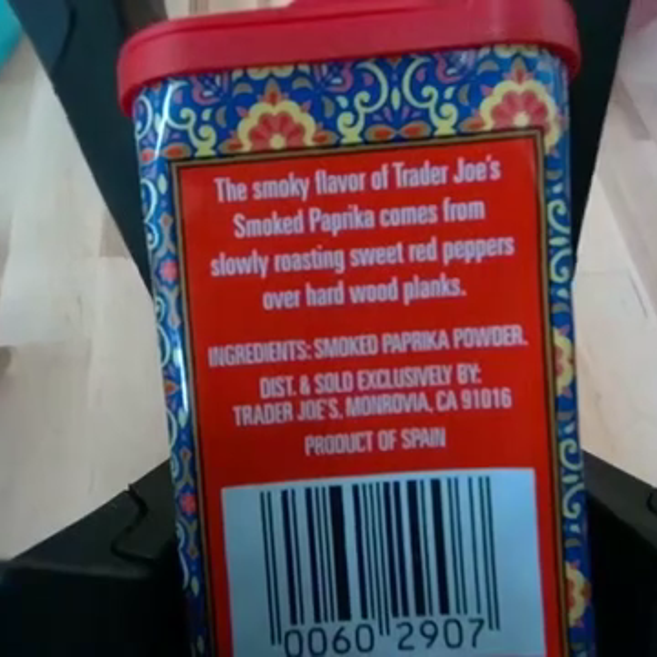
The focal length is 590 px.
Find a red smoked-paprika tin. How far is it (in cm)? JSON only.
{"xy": [353, 125], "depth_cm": 5.9}
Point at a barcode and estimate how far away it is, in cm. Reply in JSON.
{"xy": [384, 564], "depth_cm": 6.0}
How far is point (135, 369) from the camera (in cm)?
25.8
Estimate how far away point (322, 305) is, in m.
0.059
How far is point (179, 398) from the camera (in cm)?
6.0
